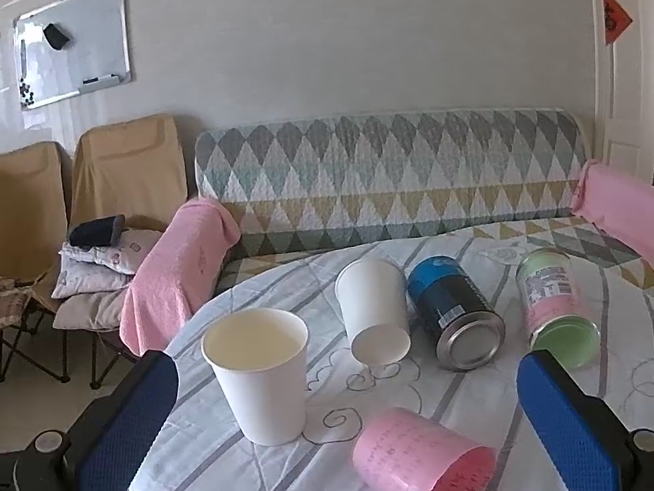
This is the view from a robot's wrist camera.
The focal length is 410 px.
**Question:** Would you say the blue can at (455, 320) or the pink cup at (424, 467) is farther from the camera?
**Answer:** The blue can.

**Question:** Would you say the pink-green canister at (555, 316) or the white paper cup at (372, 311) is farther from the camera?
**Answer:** The white paper cup.

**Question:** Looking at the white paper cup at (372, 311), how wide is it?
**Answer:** 6.0 centimetres.

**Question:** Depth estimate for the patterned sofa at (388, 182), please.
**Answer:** 143.5 centimetres.

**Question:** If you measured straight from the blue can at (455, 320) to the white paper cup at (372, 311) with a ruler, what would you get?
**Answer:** 7.0 centimetres.

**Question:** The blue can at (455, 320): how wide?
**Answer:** 5.8 centimetres.

